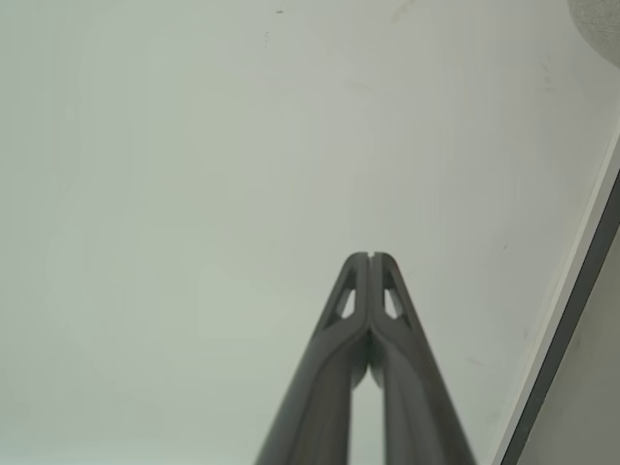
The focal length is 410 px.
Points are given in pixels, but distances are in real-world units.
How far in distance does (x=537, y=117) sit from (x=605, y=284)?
36.2cm

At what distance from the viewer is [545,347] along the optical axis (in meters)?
0.74

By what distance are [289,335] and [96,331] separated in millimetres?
366

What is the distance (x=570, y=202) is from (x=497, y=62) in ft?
0.86

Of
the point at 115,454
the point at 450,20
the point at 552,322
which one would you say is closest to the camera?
the point at 450,20

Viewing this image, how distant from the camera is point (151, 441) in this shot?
37.82 inches

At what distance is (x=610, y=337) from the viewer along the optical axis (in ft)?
2.15

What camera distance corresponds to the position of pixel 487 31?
20.73 inches

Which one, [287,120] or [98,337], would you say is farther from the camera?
[98,337]

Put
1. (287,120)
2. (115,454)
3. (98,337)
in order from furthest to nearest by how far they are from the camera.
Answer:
(115,454)
(98,337)
(287,120)

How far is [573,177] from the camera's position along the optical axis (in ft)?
1.96

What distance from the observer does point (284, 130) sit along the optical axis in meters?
0.62

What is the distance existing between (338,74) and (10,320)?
0.76 meters

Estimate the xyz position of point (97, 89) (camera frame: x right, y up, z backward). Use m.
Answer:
(-0.300, 0.204, -0.629)

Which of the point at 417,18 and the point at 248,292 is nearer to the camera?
the point at 417,18

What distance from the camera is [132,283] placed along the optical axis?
775mm

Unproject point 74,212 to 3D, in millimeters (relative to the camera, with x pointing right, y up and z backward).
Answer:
(-381, 32, -723)

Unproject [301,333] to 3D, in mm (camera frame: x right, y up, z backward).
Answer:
(-17, -193, -785)

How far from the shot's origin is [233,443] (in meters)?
0.94

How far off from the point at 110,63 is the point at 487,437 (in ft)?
3.33

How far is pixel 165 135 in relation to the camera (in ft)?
2.12

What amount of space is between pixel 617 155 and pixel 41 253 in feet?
3.19

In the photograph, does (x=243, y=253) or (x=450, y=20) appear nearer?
(x=450, y=20)
